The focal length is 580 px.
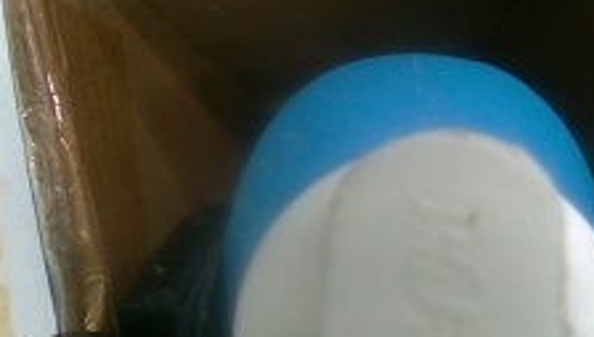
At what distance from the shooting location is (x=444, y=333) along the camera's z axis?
5.9 centimetres

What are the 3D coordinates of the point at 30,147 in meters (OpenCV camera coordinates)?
(-0.038, -0.003, 0.087)

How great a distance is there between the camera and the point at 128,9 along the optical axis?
9.9 centimetres

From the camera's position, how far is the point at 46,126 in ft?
0.286

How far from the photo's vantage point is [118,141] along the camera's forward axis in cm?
8.8

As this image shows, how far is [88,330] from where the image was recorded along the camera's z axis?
0.074 m

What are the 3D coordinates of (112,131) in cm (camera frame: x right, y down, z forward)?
(-2.6, -0.5, 8.6)

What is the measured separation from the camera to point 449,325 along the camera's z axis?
0.196ft

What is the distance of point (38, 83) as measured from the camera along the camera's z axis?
0.087 m

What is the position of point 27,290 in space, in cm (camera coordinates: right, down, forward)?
(-12.3, 5.7, 27.0)

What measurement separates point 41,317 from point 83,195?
21.0 centimetres

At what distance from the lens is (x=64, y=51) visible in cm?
9.3

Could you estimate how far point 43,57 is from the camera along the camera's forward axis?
3.47 inches
